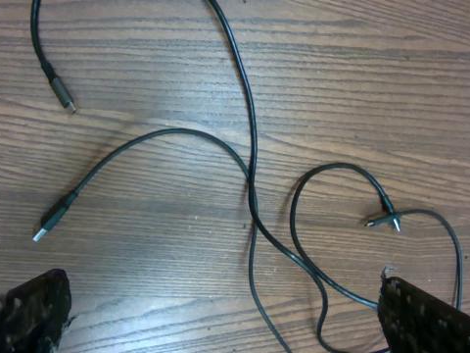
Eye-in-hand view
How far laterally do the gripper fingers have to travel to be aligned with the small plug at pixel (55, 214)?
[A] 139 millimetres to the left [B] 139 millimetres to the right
A
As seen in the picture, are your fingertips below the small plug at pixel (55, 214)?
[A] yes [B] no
A
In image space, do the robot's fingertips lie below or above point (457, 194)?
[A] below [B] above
A
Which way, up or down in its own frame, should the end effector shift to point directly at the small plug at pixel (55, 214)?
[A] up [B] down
B
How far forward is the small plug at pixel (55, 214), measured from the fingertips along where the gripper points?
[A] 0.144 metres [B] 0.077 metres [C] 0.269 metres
A
